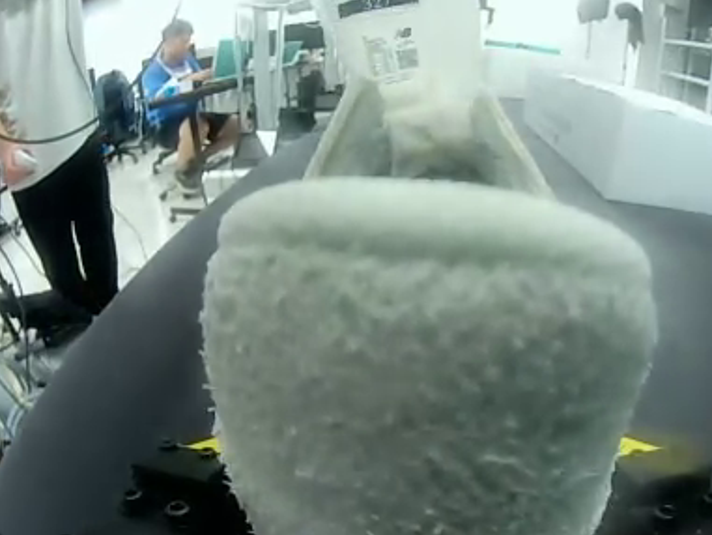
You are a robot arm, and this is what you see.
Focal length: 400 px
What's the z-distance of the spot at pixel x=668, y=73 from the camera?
Depth: 122.3 in.
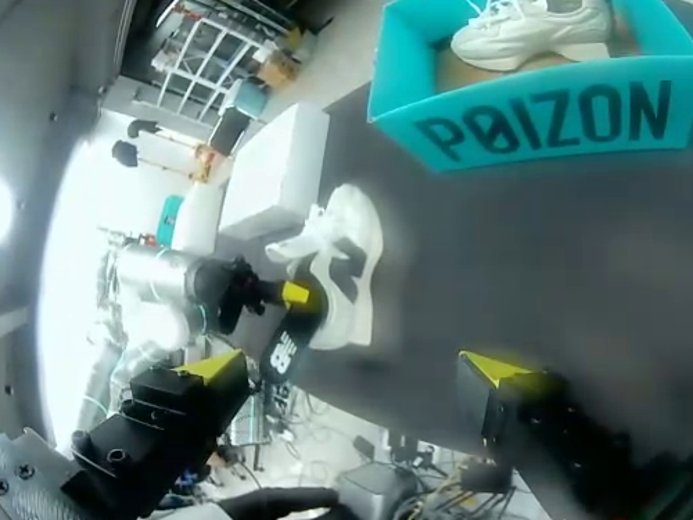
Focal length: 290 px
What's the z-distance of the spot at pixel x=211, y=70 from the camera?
Depth: 126.4 in.
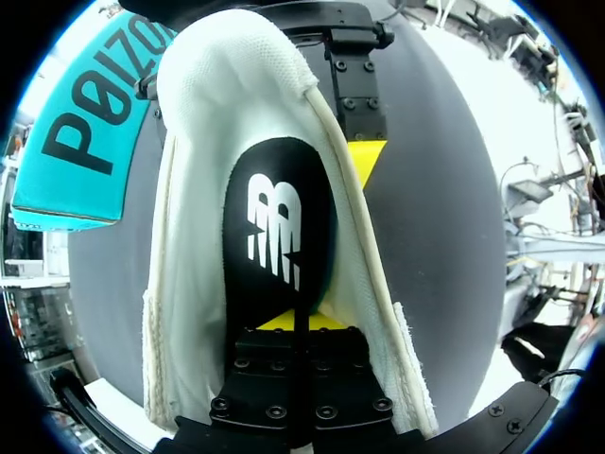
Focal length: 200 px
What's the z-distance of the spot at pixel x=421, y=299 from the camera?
Depth: 4.9 in.
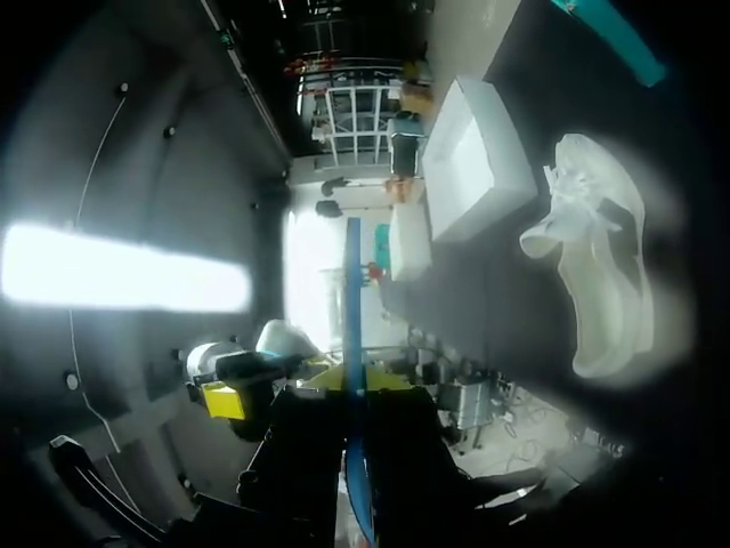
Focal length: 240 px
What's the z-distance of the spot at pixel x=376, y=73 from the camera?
Depth: 93.2 in.
